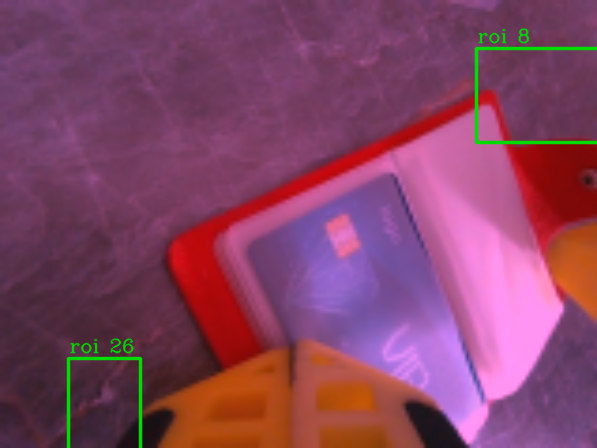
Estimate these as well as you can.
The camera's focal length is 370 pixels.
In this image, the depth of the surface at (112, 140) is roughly 8.4 cm.
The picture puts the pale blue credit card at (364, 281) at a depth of 10.6 cm.
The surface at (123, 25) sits 8.8 cm from the camera.
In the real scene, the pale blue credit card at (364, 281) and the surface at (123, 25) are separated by 9.1 cm, point to point.
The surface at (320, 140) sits 11.6 cm from the camera.
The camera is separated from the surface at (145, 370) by 8.4 cm.
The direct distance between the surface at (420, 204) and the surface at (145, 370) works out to 9.4 cm.
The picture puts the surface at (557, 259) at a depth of 14.6 cm.
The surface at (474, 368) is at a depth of 12.5 cm.
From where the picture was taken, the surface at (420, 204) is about 12.3 cm away.
